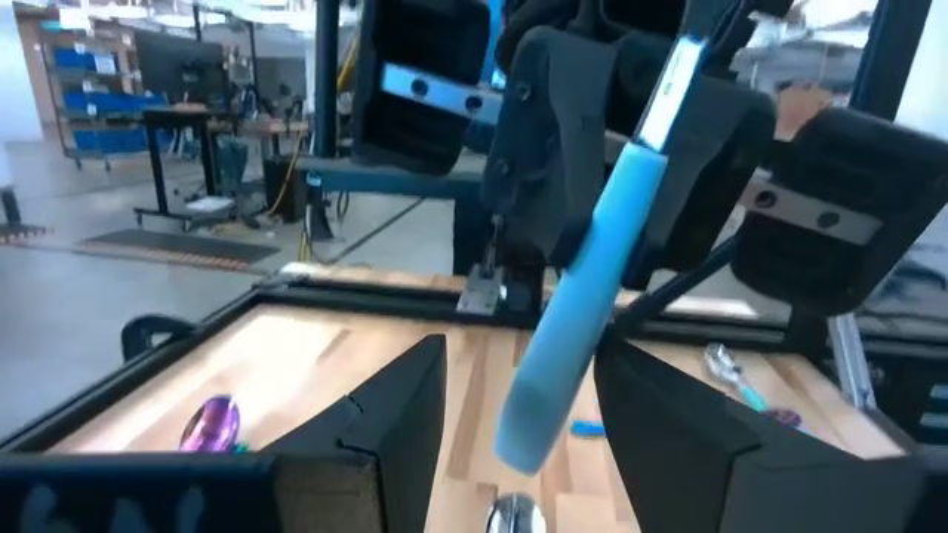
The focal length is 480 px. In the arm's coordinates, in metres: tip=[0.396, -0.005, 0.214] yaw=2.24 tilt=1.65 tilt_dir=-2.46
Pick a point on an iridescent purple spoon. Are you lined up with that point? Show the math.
Iridescent purple spoon: pixel (212, 428)
Where the gripper would land, going straight down: (522, 354)
Error right in the picture ≈ -0.215 m
Error up in the picture ≈ 0.235 m (measured parallel to the ground, though from here the point appears below the landing spot)
Picture right, in the arm's axes = (cos(yaw), sin(yaw)) = (cos(2.24), sin(2.24)) = (-0.620, 0.784)
Picture up, in the arm's axes = (-sin(yaw), cos(yaw)) = (-0.784, -0.620)
Move = error right · picture right + error up · picture up = -0.215 · (-0.620, 0.784) + 0.235 · (-0.784, -0.620) = (-0.051, -0.314) m
New position = tip + move = (0.396, -0.005) + (-0.051, -0.314) = (0.345, -0.319) m
Distance to move = √((-0.051)² + (-0.314)²) = 0.318 m
Lined up (within 0.02 m)? 0.318 ≥ 0.02, so no
